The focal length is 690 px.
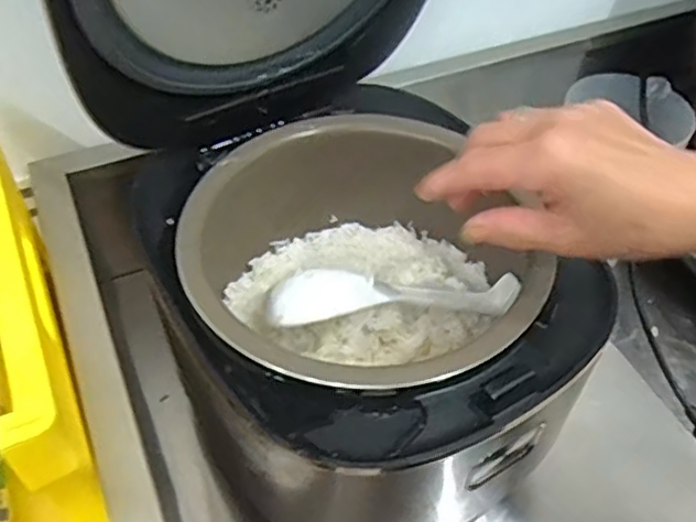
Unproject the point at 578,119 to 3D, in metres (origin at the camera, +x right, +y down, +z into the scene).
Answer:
(0.110, -0.067, 0.328)

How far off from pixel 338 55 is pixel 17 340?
29.5cm

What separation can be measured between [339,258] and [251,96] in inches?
5.90

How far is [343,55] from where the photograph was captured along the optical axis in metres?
0.508

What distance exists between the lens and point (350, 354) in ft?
1.516

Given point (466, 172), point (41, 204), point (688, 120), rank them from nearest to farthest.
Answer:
point (466, 172) → point (41, 204) → point (688, 120)

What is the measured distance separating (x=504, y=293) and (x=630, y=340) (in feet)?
1.008

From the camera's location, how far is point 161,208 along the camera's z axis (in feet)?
1.502

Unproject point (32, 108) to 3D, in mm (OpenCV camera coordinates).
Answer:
(-246, -119, 539)

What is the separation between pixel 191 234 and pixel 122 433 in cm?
12.1

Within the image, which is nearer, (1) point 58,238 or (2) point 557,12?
(1) point 58,238

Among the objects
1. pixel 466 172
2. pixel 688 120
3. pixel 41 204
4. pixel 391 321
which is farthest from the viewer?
pixel 688 120

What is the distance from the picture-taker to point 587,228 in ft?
1.091

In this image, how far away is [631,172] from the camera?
0.318m

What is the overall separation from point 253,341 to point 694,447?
388mm

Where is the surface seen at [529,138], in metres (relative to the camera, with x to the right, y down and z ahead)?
(0.086, -0.058, 0.327)

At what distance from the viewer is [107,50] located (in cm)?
38.6

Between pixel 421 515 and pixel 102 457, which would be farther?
pixel 421 515

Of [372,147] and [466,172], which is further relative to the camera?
[372,147]

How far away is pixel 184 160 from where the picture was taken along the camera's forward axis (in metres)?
0.490

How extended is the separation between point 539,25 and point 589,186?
1.695ft

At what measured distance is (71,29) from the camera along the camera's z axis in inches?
14.20

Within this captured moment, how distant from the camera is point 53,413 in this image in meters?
0.323
